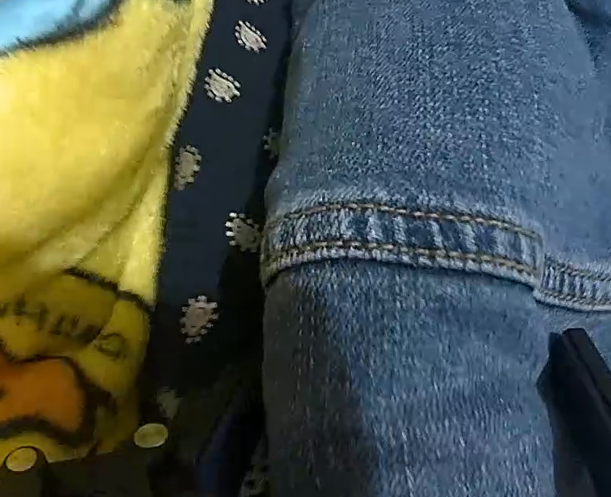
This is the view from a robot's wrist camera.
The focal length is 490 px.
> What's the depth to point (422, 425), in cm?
7.1 cm
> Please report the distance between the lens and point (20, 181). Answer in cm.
8.3 cm
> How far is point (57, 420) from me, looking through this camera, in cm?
10.3 cm
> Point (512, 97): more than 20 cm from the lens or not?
no
